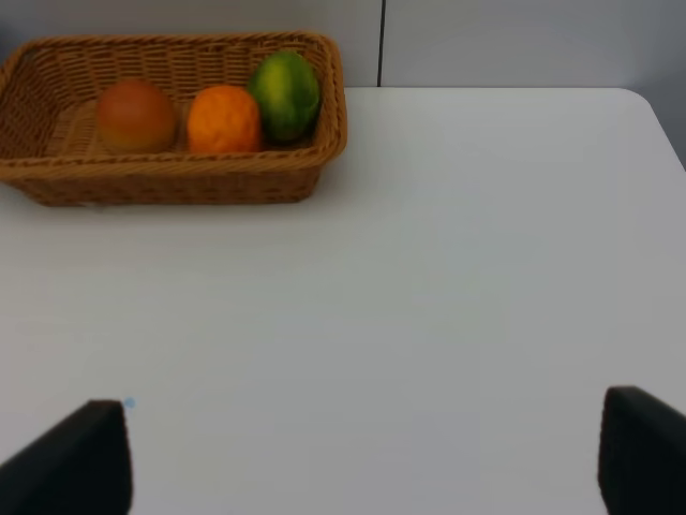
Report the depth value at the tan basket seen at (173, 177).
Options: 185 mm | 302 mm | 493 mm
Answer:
493 mm
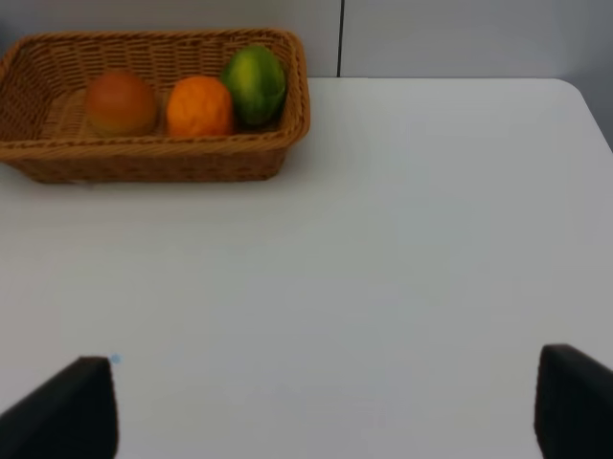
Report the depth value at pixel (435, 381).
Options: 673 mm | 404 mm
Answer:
404 mm
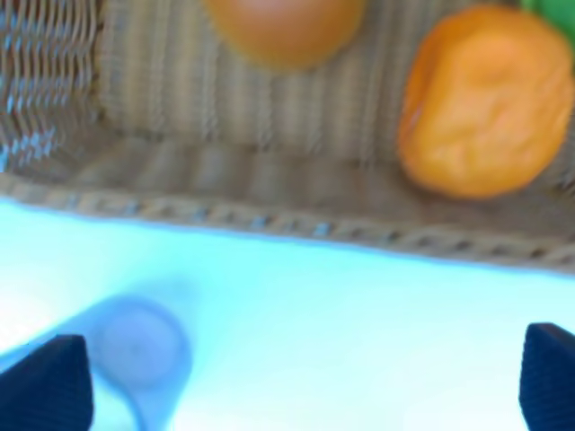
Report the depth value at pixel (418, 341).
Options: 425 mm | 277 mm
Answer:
277 mm
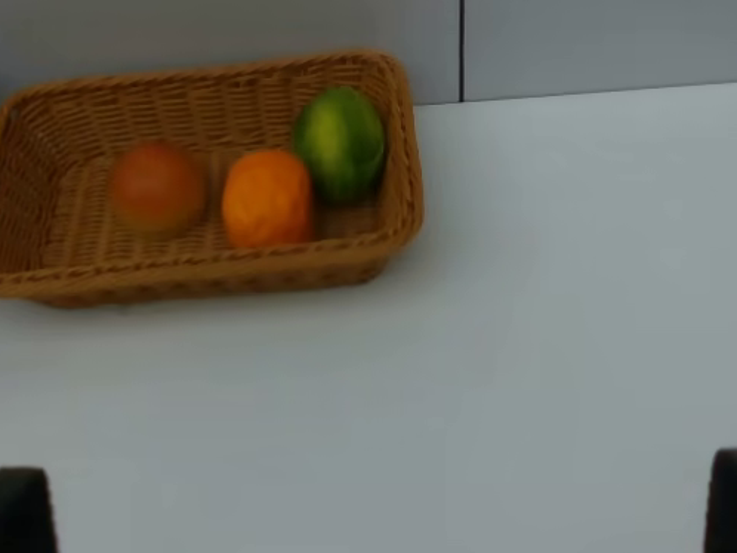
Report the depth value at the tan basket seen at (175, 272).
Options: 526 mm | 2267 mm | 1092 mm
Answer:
526 mm
